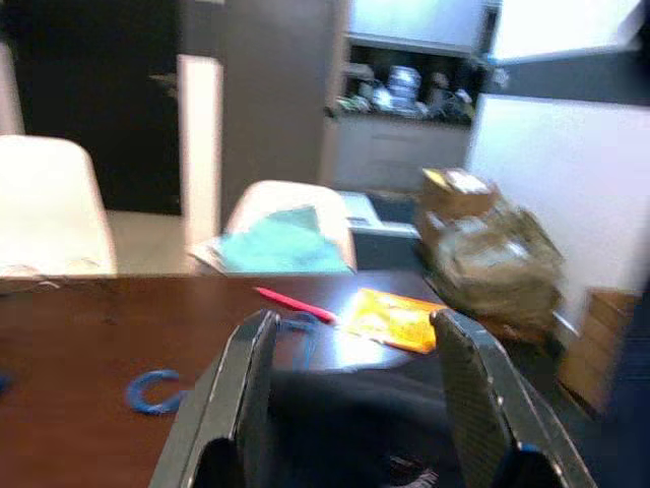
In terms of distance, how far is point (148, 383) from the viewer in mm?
375

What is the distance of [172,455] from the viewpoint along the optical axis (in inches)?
2.60

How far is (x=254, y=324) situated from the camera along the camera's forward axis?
100 mm

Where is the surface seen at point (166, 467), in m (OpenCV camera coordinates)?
(-0.025, 0.035, 0.064)

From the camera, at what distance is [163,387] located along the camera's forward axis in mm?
374

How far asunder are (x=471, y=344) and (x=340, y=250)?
2.587ft

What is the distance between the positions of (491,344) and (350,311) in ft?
1.546

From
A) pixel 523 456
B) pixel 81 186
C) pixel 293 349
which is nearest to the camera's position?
pixel 523 456

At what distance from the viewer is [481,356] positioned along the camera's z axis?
0.086 meters

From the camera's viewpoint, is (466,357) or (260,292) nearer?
(466,357)

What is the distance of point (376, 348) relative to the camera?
0.492 metres

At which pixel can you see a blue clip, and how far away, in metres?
(153, 390), 0.369 metres

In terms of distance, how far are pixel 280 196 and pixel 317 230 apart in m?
0.121

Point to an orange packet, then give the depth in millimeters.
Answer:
[396,320], 545 millimeters

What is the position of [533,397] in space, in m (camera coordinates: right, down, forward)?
(0.039, 0.030, 0.079)

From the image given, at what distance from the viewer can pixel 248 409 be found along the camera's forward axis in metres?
0.077

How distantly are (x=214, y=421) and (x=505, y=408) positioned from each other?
0.051 m

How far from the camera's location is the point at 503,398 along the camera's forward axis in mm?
76

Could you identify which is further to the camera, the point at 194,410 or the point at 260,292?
the point at 260,292
